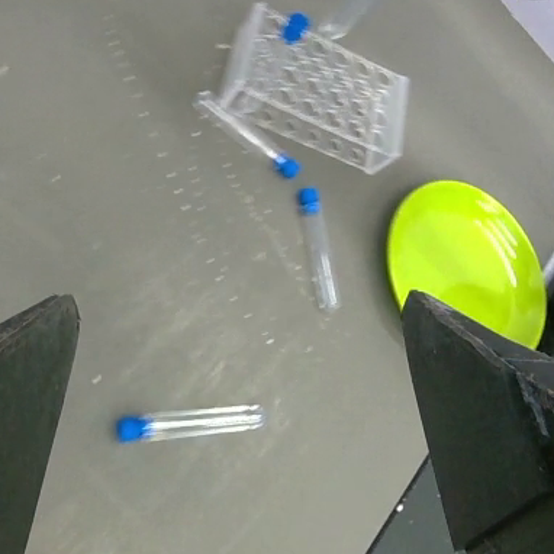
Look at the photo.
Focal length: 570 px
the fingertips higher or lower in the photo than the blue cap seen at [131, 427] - Higher.
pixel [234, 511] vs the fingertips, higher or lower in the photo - Lower.
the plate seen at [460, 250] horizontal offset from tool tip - 7.0 inches right.
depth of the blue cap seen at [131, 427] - 12.0 inches.
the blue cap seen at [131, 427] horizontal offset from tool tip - 2.2 inches left.
